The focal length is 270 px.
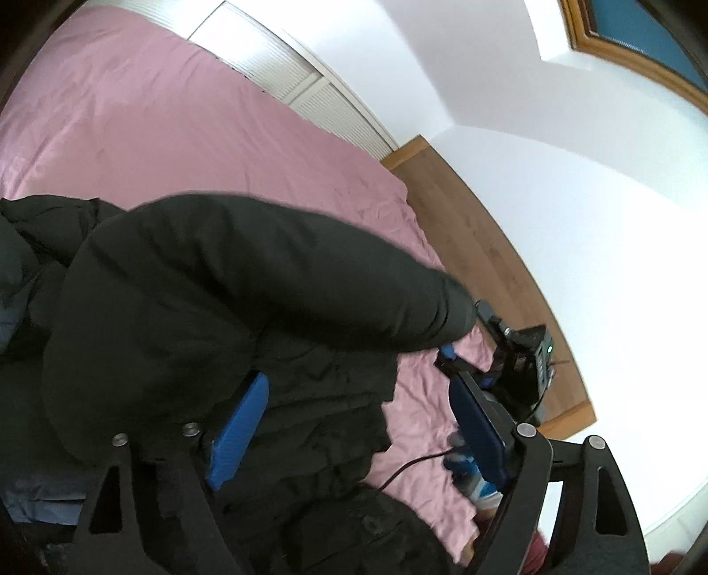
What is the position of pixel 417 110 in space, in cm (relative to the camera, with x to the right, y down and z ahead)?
(36.4, -117.3, 135.4)

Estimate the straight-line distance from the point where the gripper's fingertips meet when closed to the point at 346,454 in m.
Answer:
0.217

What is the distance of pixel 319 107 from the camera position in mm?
1195

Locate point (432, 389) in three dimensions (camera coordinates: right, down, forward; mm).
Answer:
(212, 257, 741)

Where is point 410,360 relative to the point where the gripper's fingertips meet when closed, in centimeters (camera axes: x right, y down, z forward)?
(14.6, 13.2, 61.3)

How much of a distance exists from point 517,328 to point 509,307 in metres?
0.105

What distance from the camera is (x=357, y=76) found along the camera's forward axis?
3.537 feet

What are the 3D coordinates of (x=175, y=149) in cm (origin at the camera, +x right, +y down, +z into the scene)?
(-34.1, -28.2, 36.4)

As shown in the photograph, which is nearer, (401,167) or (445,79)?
(445,79)

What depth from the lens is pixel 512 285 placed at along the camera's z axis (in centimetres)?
111.2

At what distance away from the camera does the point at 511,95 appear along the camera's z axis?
0.963 m

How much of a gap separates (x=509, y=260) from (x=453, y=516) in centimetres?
108.6

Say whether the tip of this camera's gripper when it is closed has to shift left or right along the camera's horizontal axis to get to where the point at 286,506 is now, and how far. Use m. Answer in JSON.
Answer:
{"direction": "left", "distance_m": 0.077}

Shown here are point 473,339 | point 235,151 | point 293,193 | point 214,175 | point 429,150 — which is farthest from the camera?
point 429,150

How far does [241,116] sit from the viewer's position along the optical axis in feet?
2.027

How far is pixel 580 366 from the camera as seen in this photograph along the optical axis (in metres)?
0.894

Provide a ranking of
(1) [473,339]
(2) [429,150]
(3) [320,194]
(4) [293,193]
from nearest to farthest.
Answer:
(4) [293,193] → (3) [320,194] → (1) [473,339] → (2) [429,150]

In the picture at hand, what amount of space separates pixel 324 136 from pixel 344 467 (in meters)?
1.160

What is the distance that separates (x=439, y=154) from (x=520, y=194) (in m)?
0.565

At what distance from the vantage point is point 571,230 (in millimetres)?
1007

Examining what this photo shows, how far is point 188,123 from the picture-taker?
419mm

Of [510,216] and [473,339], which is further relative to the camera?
[510,216]

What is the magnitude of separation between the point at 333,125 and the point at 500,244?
112.0 cm

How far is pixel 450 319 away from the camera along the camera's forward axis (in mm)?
213

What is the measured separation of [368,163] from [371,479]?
4.025 ft

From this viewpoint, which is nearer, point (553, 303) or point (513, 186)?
point (553, 303)

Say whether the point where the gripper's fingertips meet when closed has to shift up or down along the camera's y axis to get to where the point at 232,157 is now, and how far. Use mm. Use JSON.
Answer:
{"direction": "up", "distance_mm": 361}
